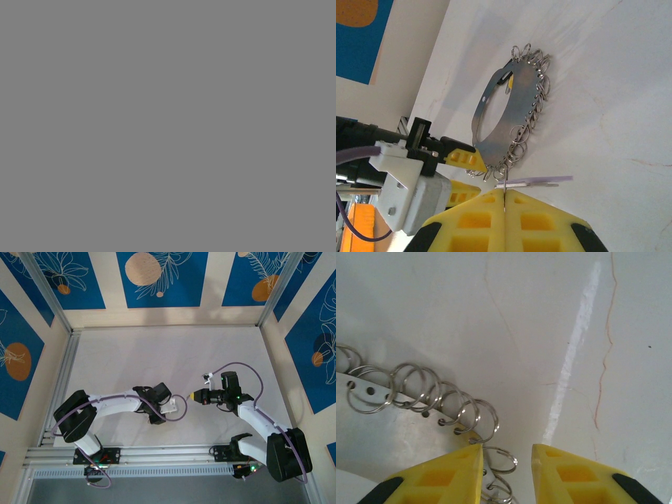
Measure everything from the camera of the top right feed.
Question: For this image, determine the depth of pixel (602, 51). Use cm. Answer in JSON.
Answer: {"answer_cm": 19.7}

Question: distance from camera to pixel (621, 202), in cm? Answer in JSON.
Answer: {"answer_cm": 15.7}

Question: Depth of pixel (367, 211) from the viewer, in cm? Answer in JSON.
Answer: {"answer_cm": 70.4}

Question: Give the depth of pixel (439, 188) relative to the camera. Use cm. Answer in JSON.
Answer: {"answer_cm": 15.7}

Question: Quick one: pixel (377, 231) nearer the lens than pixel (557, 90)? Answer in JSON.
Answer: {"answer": false}

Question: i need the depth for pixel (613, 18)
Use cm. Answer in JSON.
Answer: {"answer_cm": 19.5}

